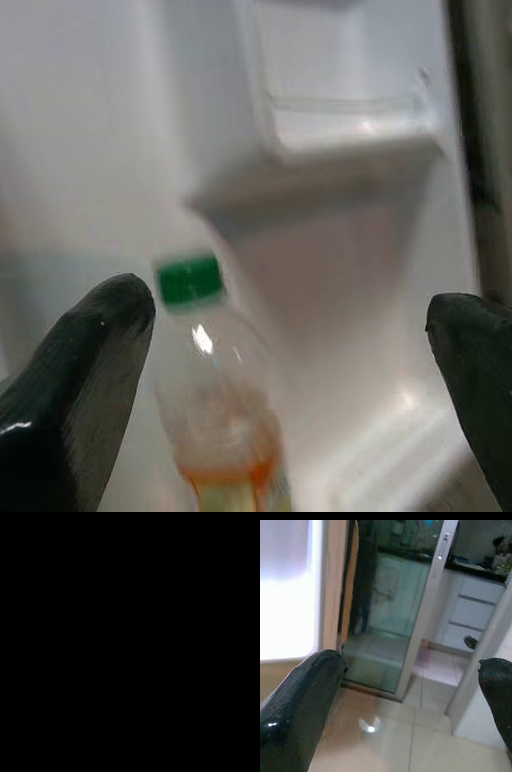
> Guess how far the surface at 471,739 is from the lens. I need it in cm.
Approximately 102.2 cm.
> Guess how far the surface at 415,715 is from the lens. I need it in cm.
Approximately 110.6 cm.
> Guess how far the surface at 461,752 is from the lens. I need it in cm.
Approximately 96.5 cm.
